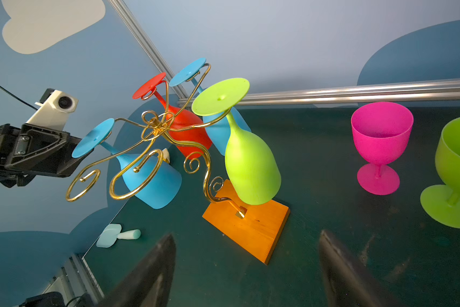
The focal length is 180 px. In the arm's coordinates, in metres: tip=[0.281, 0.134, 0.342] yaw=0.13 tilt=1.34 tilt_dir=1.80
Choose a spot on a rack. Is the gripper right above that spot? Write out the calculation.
Rack: pixel (249, 227)
Where the gripper would land: below the picture
Error right in the picture ≈ -0.114 m
Error up in the picture ≈ 0.155 m
Picture right, in the arm's axes = (cos(yaw), sin(yaw)) = (cos(0.13), sin(0.13)) = (0.992, 0.130)
Picture up, in the arm's axes = (-sin(yaw), cos(yaw)) = (-0.130, 0.992)
Move = error right * picture right + error up * picture up = -0.114 * (0.992, 0.130) + 0.155 * (-0.130, 0.992) = (-0.133, 0.139) m
Goal = tip + move = (0.281, 0.134) + (-0.133, 0.139) = (0.148, 0.273) m
Distance to move = sqrt((-0.133)^2 + 0.139^2) = 0.192 m
Lined up (within 0.02 m)? 0.192 >= 0.02, so no
